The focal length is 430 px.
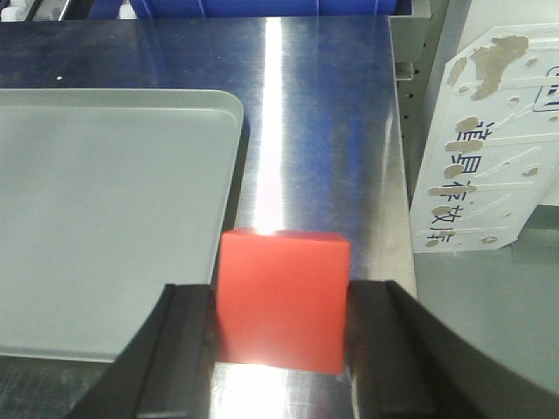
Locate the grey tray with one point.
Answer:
[106,227]

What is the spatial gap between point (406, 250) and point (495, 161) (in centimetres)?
68.5

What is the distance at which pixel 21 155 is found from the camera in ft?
1.28

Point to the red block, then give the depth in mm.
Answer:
[284,302], 104 mm

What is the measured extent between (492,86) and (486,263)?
534mm

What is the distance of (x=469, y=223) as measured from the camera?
1.05 meters

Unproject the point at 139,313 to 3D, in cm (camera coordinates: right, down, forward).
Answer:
(-9.2, 8.1, 29.3)

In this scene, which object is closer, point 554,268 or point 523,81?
point 523,81

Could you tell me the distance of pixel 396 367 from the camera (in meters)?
0.08

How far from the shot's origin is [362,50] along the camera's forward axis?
0.45 meters

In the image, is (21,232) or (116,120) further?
(116,120)

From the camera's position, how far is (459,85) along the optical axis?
75.2cm

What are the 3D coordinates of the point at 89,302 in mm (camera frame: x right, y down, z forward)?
(-129, 75, 301)

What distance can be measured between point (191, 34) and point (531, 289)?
39.16 inches

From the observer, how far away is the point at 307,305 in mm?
104

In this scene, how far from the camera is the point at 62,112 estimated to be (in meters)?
0.42

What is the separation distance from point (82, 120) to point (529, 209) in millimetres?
975

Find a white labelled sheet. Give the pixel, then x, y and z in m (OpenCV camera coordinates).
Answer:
[480,140], at (0.394, -0.103, 0.846)

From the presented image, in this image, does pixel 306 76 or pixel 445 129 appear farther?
pixel 445 129

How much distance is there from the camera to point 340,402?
25.7 cm
